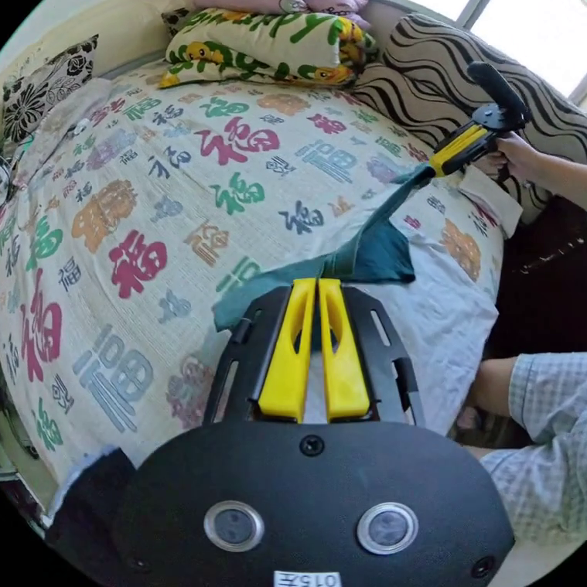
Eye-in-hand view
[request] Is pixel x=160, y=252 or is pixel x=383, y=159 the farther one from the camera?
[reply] Pixel x=383, y=159
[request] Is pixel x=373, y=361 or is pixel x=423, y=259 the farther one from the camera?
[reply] Pixel x=423, y=259
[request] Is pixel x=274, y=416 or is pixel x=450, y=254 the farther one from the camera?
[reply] Pixel x=450, y=254
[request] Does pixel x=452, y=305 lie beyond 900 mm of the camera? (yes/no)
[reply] No
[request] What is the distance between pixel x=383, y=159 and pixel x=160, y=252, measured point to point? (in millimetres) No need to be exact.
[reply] 618 mm
